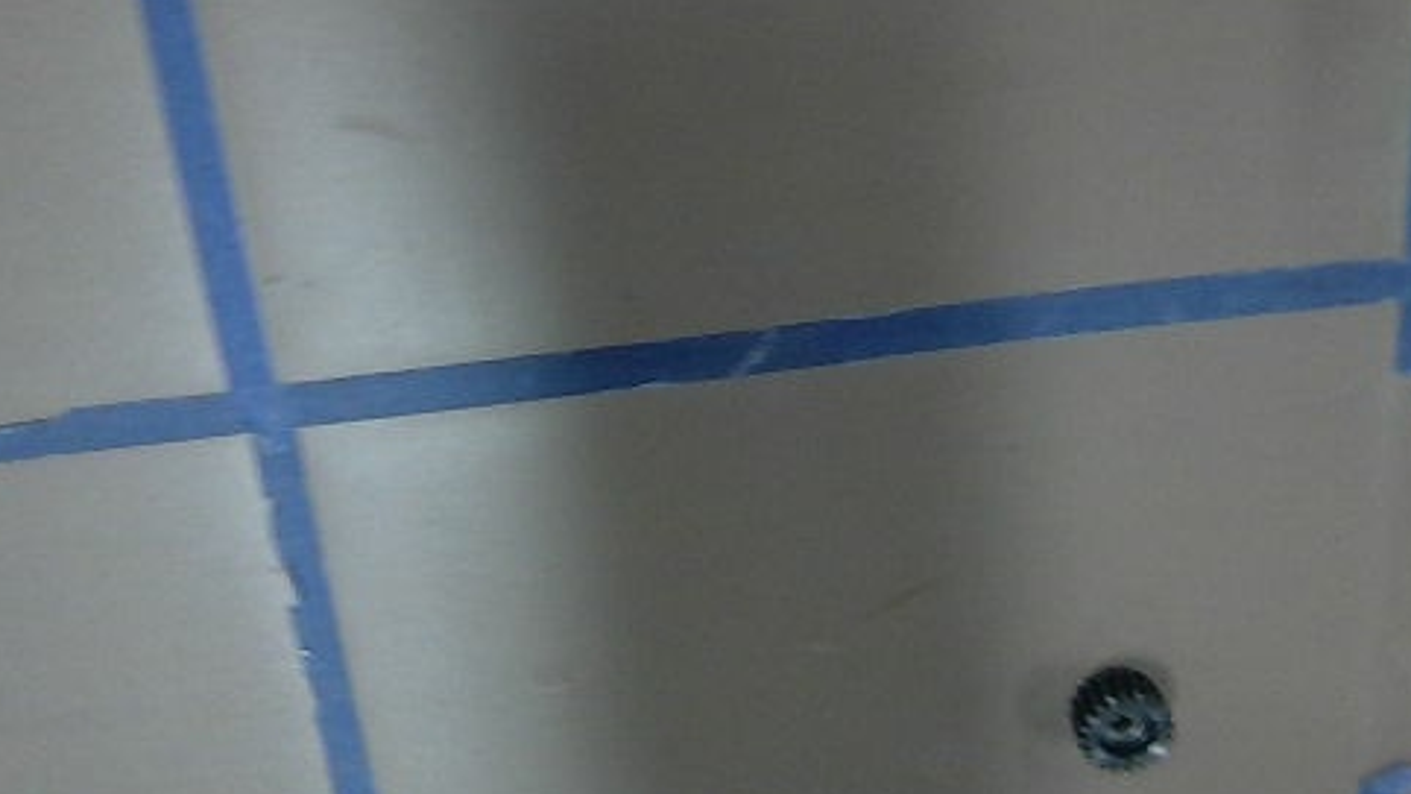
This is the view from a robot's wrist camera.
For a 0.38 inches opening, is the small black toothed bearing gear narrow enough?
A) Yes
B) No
B
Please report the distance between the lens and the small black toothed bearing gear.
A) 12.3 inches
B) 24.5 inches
A
